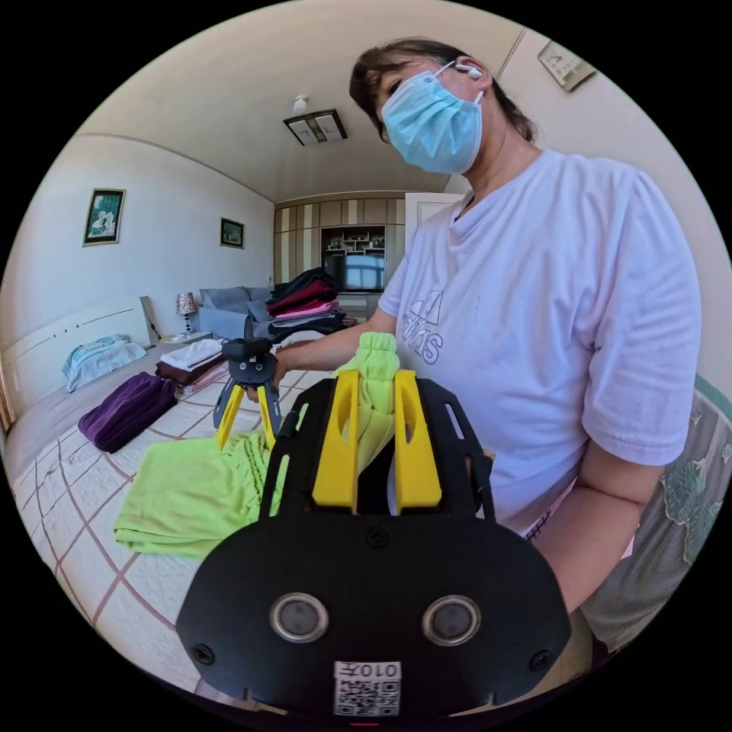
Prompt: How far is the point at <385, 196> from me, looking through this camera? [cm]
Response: 347.5

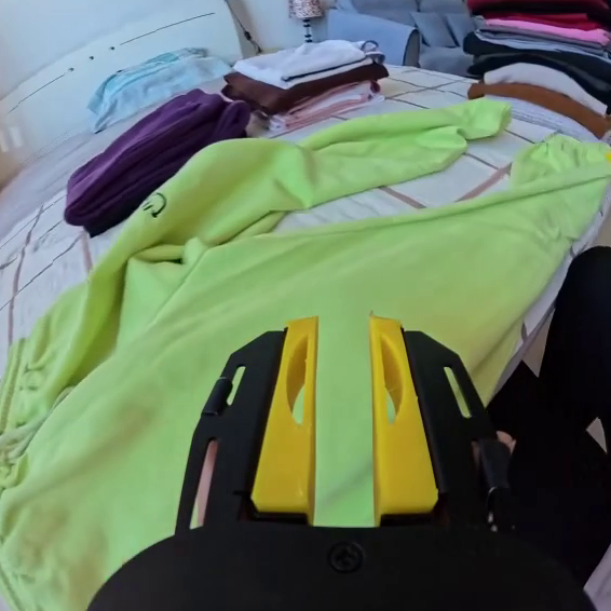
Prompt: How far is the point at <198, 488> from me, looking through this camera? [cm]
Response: 6.3

